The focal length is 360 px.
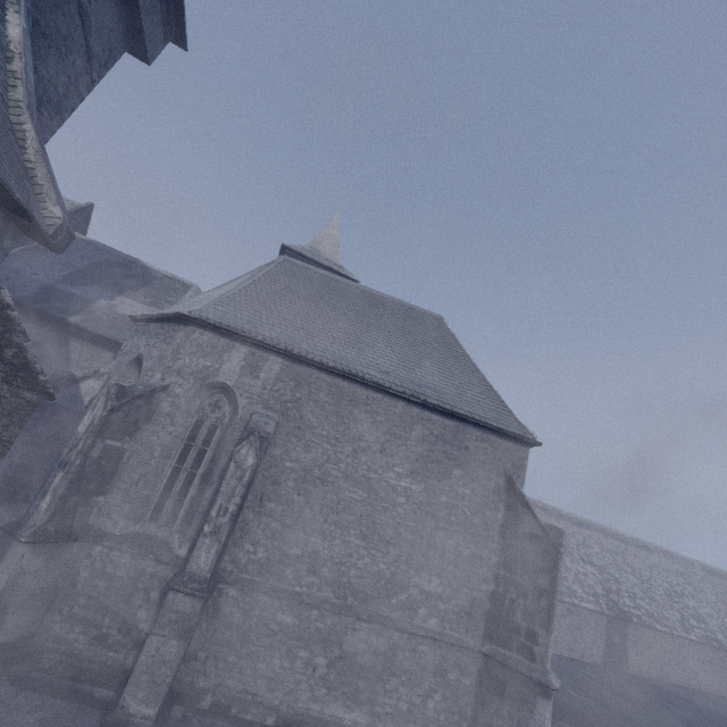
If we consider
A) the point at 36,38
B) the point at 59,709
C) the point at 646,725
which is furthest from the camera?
the point at 646,725

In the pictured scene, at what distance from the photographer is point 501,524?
374 inches

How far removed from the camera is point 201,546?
23.4ft

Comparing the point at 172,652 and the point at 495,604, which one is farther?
the point at 495,604

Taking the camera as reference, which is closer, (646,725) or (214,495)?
(214,495)

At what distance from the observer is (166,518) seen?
8406 millimetres

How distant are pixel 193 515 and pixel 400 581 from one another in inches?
200

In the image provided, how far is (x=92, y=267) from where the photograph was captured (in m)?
15.4

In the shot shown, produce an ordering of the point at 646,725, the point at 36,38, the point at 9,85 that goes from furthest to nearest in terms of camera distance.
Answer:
1. the point at 646,725
2. the point at 36,38
3. the point at 9,85

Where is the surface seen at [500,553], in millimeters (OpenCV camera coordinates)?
(3480, 4838, 9242)

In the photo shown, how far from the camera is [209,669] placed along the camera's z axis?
7.43 meters

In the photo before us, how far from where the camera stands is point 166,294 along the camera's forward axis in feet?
53.7

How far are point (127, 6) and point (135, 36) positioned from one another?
2.26 feet

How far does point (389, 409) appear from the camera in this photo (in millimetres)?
9844

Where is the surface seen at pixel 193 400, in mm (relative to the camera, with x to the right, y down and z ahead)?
(-4259, 926, 9117)

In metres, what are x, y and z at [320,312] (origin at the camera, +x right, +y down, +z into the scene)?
(-1.40, -1.66, 11.92)

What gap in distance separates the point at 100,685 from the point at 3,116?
32.1 feet

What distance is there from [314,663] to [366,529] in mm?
2835

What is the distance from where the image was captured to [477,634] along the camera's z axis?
8.64 m

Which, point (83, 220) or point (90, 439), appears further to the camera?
point (83, 220)

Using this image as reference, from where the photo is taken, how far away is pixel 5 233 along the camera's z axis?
5.23 metres

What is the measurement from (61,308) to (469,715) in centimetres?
1696

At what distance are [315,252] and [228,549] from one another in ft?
51.6
